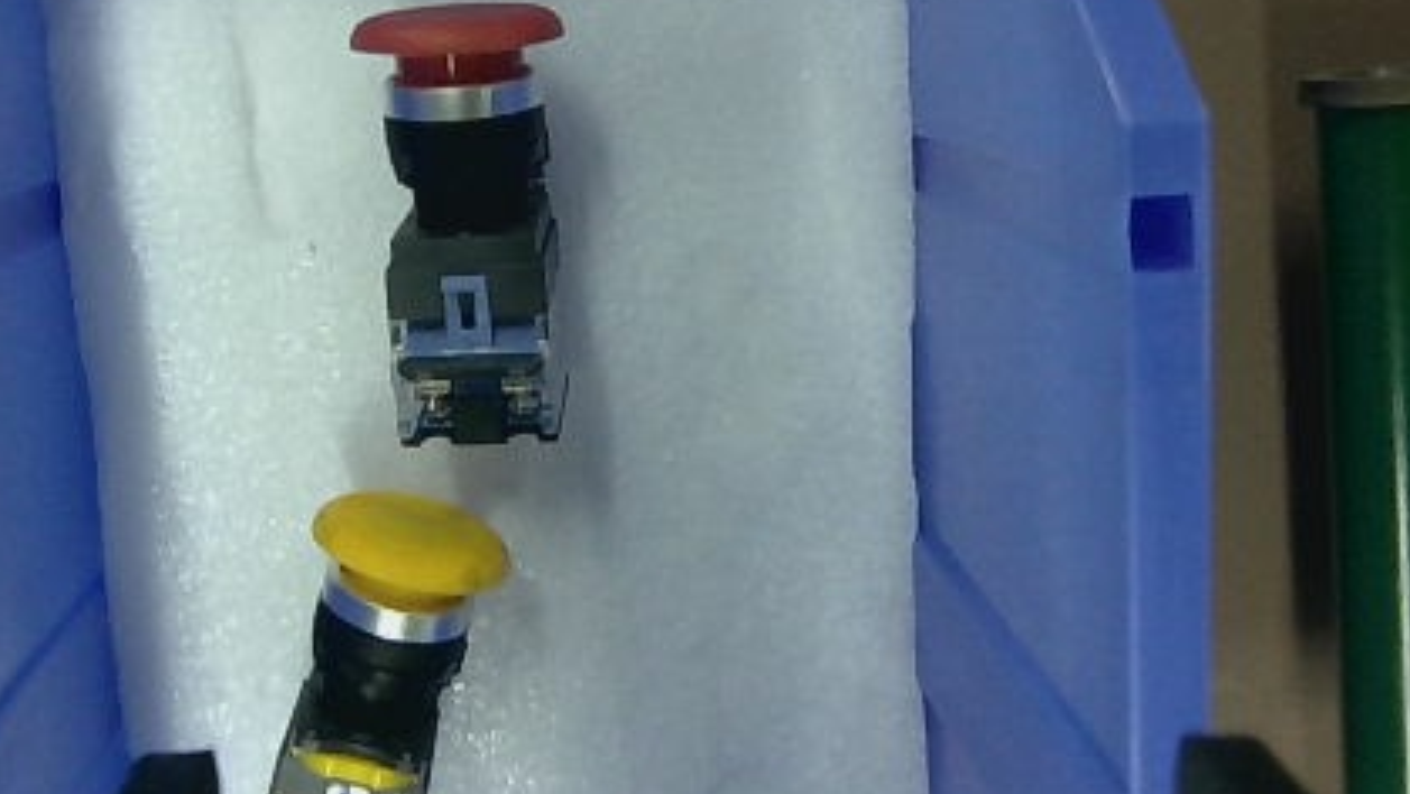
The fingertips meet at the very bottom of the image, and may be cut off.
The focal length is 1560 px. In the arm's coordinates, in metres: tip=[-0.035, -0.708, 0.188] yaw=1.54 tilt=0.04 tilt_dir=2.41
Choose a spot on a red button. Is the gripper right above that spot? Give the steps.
Red button: at (462, 220)
Going straight down, the gripper lands at: (610, 440)
Gap right in the picture ~ -0.028 m
Gap up in the picture ~ 0.049 m
Picture right, in the arm's axes = (cos(yaw), sin(yaw)) = (cos(1.54), sin(1.54)) = (0.031, 1.000)
Picture up, in the arm's axes = (-sin(yaw), cos(yaw)) = (-1.000, 0.031)
Move = gap right * picture right + gap up * picture up = -0.028 * (0.031, 1.000) + 0.049 * (-1.000, 0.031) = (-0.050, -0.026) m
Target = tip + move = (-0.035, -0.708) + (-0.050, -0.026) = (-0.085, -0.734) m
Distance to move = sqrt((-0.050)**2 + (-0.026)**2) = 0.056 m
Lined up (within 0.02 m)? 0.056 >= 0.02, so no
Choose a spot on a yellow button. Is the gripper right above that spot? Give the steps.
Yellow button: at (381, 674)
Going straight down, the gripper lands at: (610, 440)
Gap right in the picture ~ -0.045 m
Gap up in the picture ~ -0.036 m
Picture right, in the arm's axes = (cos(yaw), sin(yaw)) = (cos(1.54), sin(1.54)) = (0.031, 1.000)
Picture up, in the arm's axes = (-sin(yaw), cos(yaw)) = (-1.000, 0.031)
Move = gap right * picture right + gap up * picture up = -0.045 * (0.031, 1.000) + (-0.036) * (-1.000, 0.031) = (0.035, -0.046) m
Target = tip + move = (-0.035, -0.708) + (0.035, -0.046) = (0.000, -0.754) m
Distance to move = sqrt(0.035**2 + (-0.046)**2) = 0.058 m
Lined up (within 0.02 m)? 0.058 >= 0.02, so no
